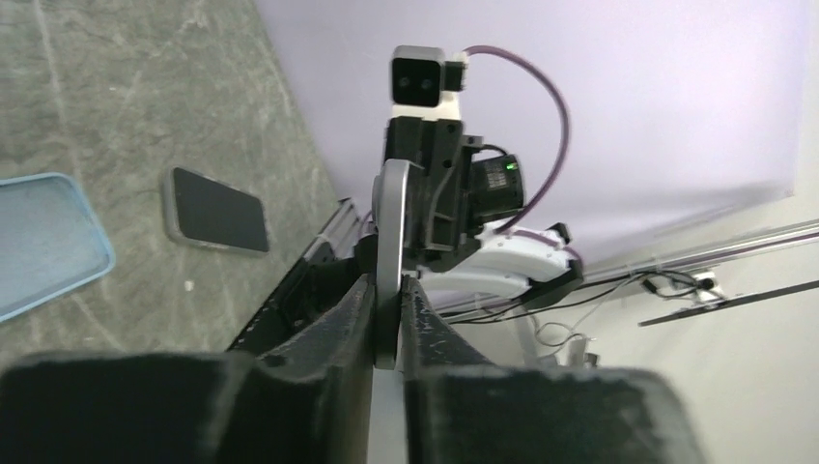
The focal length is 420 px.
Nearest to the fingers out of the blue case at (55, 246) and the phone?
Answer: blue case
